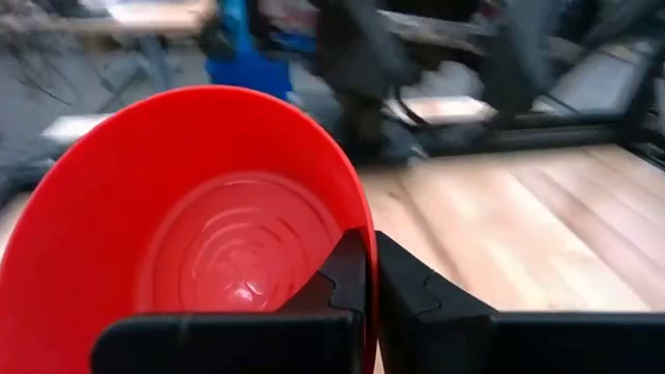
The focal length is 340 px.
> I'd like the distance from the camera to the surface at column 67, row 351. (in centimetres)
11.5
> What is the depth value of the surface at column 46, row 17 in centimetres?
137.5
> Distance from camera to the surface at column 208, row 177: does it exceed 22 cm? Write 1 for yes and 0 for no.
0
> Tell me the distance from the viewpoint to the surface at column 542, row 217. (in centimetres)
33.7
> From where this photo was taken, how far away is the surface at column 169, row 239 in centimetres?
14.4
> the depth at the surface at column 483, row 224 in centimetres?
32.5
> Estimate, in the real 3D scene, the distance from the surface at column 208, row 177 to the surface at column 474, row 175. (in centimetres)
33.2
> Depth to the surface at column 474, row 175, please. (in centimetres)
39.4
